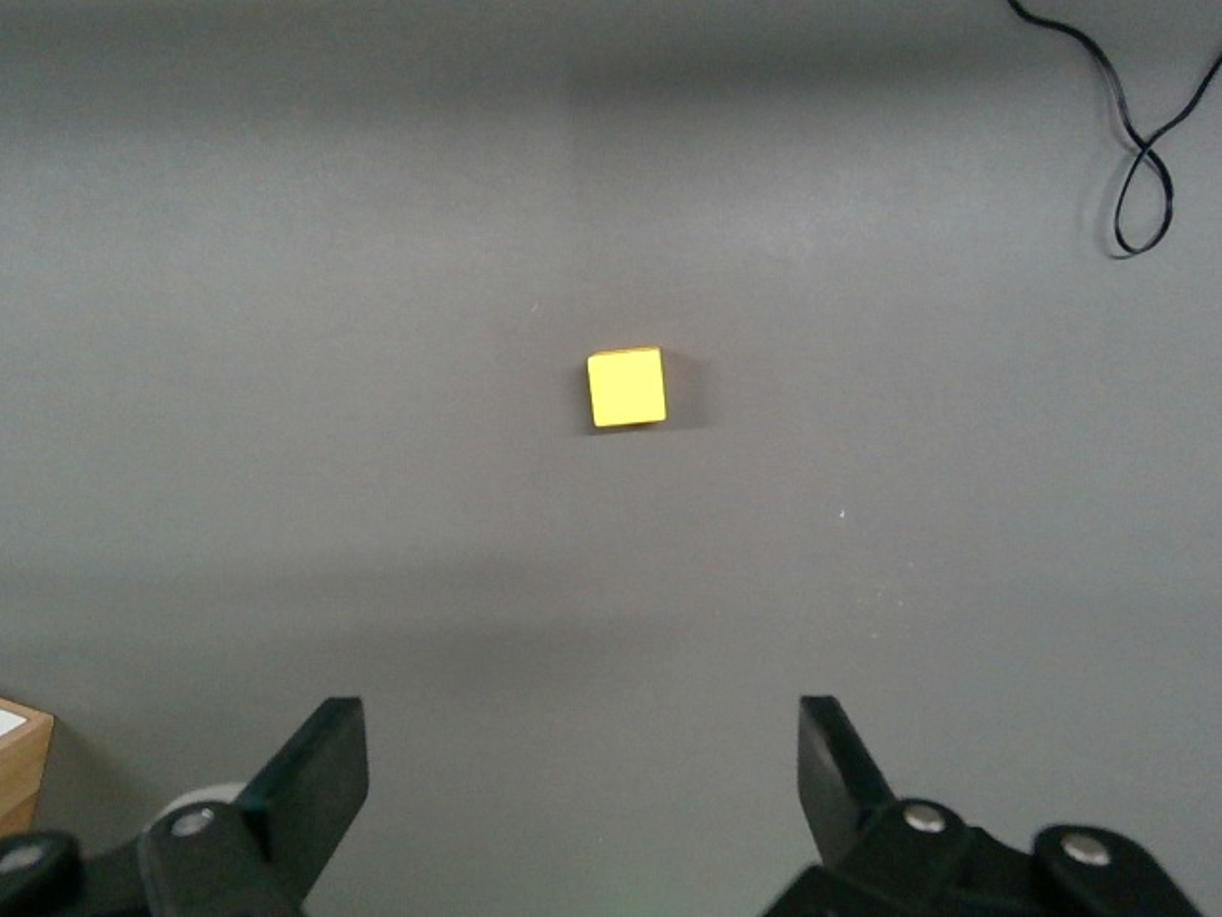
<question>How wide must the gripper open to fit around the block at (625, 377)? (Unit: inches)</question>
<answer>Around 2.0 inches</answer>
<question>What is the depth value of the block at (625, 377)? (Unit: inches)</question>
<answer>Around 20.4 inches</answer>
